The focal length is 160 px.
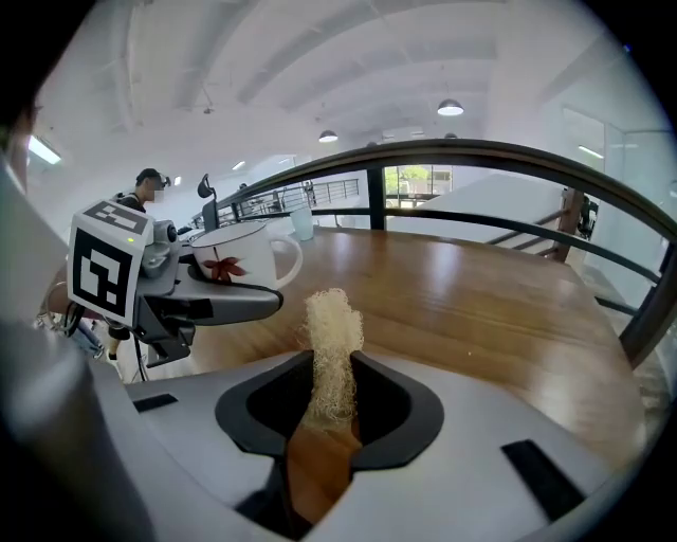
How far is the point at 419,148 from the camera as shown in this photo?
0.387m

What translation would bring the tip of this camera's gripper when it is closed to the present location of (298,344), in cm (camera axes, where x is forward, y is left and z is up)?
(8.2, 3.8, -3.7)

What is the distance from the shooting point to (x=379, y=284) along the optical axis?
0.896ft

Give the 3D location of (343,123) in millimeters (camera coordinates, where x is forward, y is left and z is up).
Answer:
(3751, -251, 4426)

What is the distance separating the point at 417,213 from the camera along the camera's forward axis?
50.9 cm

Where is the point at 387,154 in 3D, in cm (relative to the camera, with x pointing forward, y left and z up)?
(44.9, -17.6, 39.3)

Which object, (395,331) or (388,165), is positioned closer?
(395,331)

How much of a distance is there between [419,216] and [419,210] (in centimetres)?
2.2

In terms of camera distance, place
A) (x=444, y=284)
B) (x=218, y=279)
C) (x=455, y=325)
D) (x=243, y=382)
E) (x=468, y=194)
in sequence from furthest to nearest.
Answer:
(x=468, y=194), (x=444, y=284), (x=455, y=325), (x=218, y=279), (x=243, y=382)

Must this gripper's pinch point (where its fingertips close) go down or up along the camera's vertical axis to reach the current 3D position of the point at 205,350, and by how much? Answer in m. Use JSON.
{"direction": "down", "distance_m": 0.066}

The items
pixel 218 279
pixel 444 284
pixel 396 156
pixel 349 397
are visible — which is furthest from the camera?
pixel 396 156

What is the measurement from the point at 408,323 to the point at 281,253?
426mm

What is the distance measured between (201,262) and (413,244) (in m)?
0.440

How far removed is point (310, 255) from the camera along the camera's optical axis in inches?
17.22

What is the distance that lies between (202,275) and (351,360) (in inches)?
5.67

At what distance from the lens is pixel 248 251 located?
0.121 metres

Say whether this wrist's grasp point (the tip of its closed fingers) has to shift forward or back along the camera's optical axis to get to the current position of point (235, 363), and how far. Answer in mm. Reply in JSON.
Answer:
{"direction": "forward", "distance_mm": 63}

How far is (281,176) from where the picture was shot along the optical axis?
2.514ft

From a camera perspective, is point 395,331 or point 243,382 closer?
point 243,382

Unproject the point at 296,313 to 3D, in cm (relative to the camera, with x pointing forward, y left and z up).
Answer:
(24.0, 5.9, -6.4)

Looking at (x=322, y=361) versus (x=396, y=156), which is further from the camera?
(x=396, y=156)

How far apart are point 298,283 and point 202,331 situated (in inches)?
8.05

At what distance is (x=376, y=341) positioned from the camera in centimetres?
17.5

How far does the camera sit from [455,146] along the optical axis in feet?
1.068

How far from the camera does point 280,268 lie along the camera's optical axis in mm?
404

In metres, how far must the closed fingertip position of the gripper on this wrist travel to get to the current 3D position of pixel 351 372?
0.025

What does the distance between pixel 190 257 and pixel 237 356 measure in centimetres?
13.6
